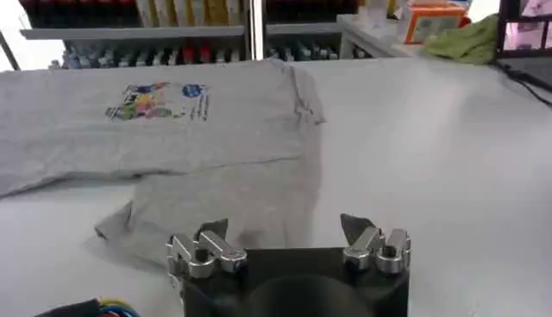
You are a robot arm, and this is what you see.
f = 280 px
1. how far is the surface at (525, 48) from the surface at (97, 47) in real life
1635 millimeters
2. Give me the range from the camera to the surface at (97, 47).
1350 millimeters
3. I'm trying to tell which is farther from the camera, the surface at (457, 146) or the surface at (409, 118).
the surface at (409, 118)
